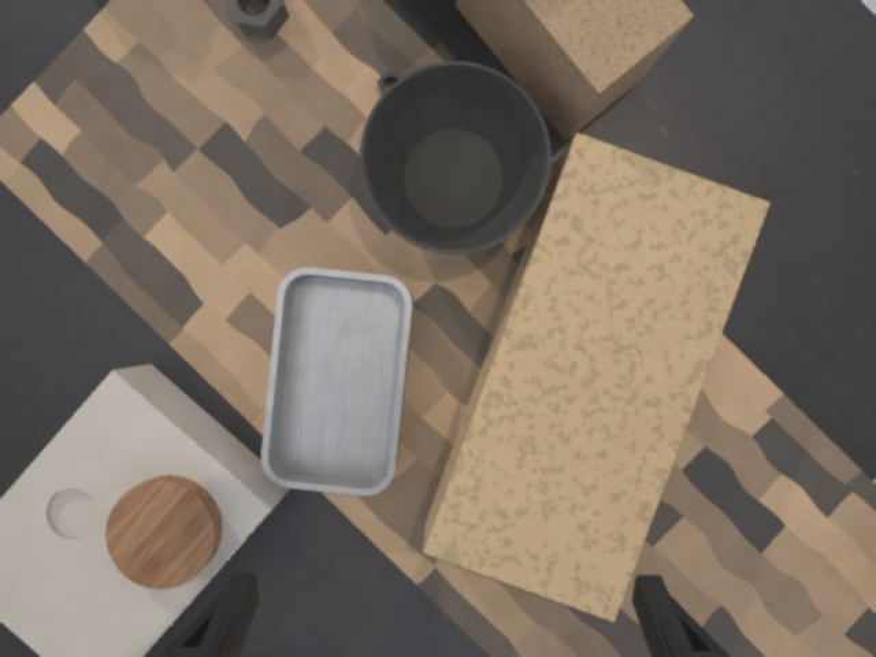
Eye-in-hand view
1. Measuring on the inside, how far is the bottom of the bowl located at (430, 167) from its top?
about 3.9 centimetres
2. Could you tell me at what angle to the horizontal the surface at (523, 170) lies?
about 60 degrees
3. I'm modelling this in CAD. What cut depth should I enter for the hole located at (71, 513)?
about 0.3 centimetres
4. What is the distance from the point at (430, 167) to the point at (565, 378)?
about 12.8 centimetres
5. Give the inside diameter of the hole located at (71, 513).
about 2.4 centimetres
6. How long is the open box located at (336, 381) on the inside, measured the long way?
about 10.2 centimetres
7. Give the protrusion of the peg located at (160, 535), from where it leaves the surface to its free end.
about 1.0 centimetres
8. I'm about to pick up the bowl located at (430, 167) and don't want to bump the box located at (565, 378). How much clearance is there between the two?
about 0.4 centimetres
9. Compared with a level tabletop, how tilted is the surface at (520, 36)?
about 90 degrees
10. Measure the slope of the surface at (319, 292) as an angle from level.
about 0 degrees
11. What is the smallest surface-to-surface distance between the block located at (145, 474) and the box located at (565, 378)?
about 7.3 centimetres
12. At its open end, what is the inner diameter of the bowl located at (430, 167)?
about 8.3 centimetres
